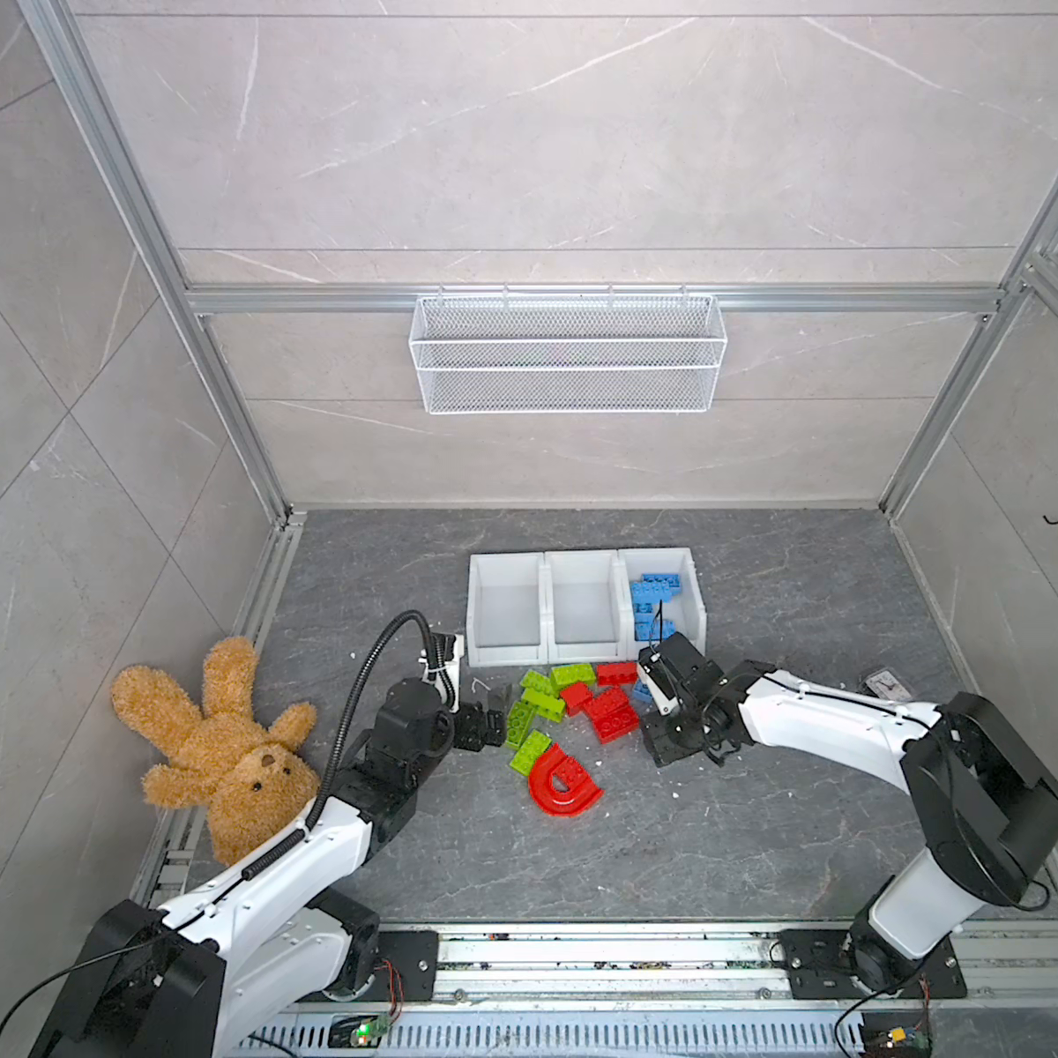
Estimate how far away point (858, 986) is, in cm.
73.1
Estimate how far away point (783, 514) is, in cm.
122.8
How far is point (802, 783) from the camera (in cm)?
89.6
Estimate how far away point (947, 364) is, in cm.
104.6
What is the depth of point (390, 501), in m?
1.26
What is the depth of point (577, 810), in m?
0.87
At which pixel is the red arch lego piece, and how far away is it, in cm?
(561, 785), 88.8 cm
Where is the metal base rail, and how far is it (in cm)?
(696, 991), 74.5 cm
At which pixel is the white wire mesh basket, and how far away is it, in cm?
(580, 338), 133.6 cm
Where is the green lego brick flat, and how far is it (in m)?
(532, 681), 0.989 m
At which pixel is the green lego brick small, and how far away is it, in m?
(523, 761), 0.903 m
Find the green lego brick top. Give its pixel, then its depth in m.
(562, 676), 0.968 m
